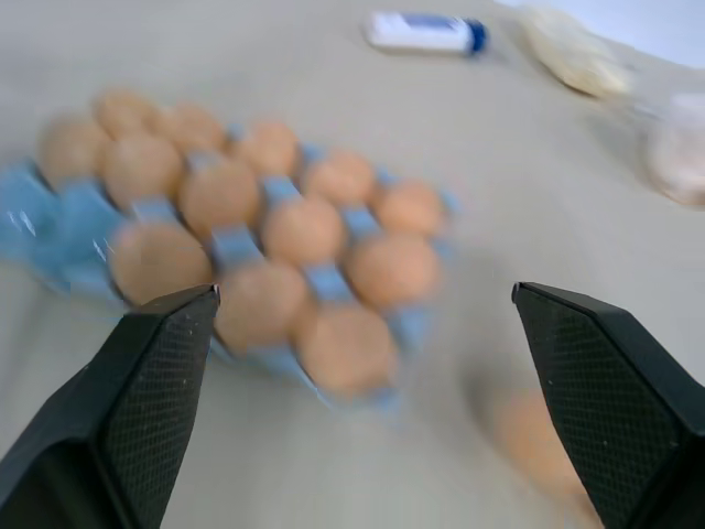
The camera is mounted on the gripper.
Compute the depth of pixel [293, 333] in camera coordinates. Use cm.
16.3 cm
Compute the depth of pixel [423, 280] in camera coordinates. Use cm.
18.1 cm
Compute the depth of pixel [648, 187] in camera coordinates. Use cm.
30.3 cm
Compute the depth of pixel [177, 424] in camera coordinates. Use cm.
7.7 cm
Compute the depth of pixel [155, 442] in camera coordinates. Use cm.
6.8 cm
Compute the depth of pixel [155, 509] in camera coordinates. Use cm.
6.9 cm
